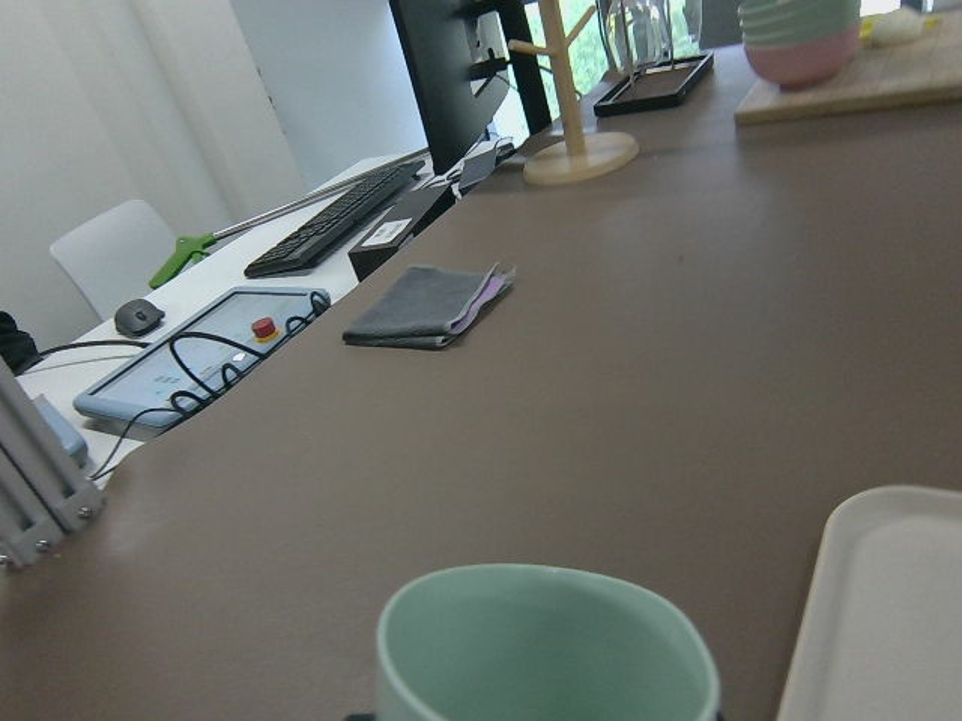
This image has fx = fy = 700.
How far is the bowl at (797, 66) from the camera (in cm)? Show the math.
Physical span ~ 5.0 cm
Edge pixels: (802, 43), (810, 84)
Span in pixels = sqrt((810 - 802)**2 + (84 - 43)**2) = 42 px
Distance = focal length * physical span / span in pixels = 700 * 5.0 / 42 = 83.3 cm
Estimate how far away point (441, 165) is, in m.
0.910
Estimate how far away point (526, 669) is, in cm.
17.1
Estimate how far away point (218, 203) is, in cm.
255.0
